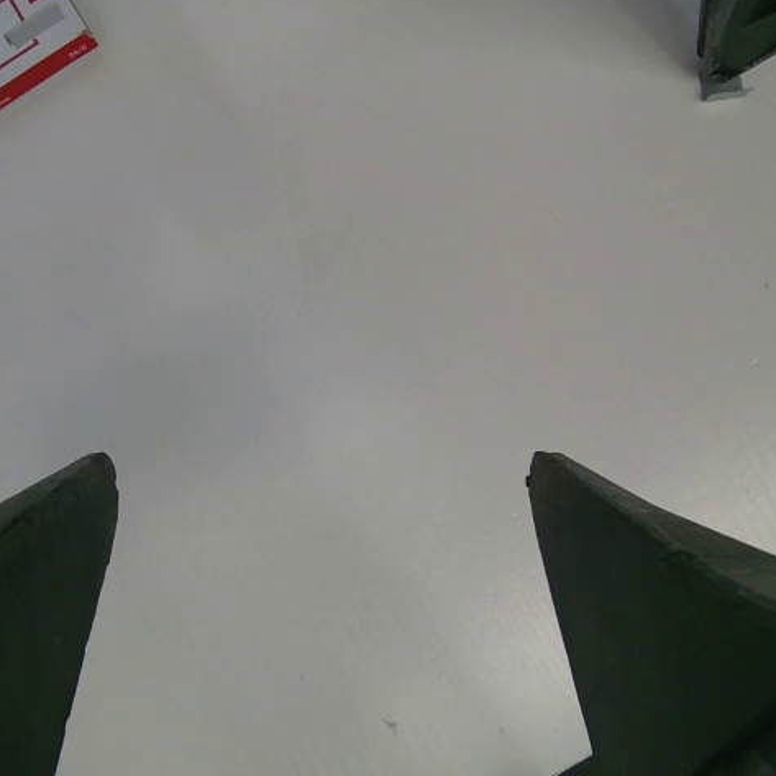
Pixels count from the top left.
<question>How far is the red-and-white box near x=0, y=50 beyond where the jaws currently end, along the gripper axis, in centimeters? Answer in JSON.</question>
<answer>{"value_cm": 21.3}</answer>
<question>Would you say the red-and-white box near x=0, y=50 is left or right of the gripper? Answer in JSON.</question>
<answer>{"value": "left"}</answer>
